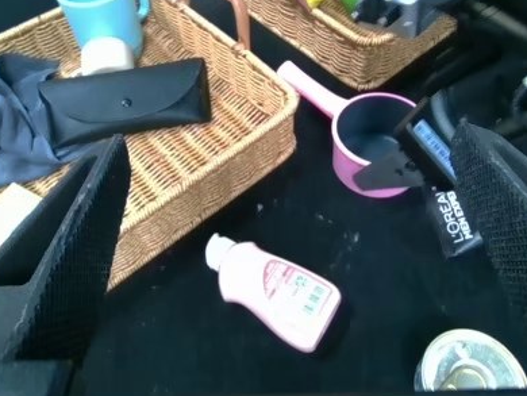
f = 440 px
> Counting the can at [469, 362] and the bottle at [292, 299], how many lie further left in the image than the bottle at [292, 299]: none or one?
none
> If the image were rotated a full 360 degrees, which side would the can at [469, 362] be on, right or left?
right
